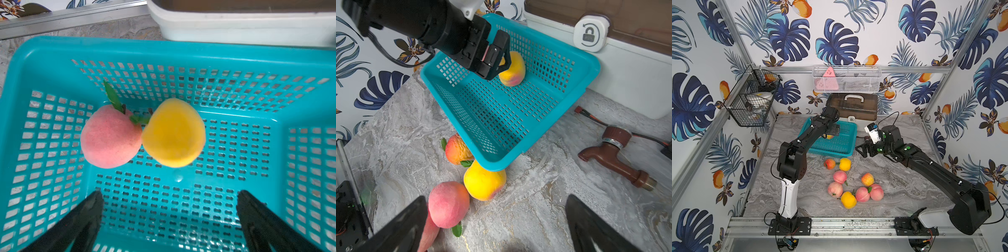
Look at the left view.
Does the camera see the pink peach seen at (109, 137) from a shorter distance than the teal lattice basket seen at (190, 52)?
no
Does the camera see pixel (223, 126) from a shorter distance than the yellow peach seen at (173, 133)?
no
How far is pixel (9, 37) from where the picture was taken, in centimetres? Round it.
It's 27cm away.
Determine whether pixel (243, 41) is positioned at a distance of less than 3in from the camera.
no
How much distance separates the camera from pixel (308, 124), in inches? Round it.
It's about 6in away.
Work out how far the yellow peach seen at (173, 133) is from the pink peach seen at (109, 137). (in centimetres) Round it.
It's about 7cm.
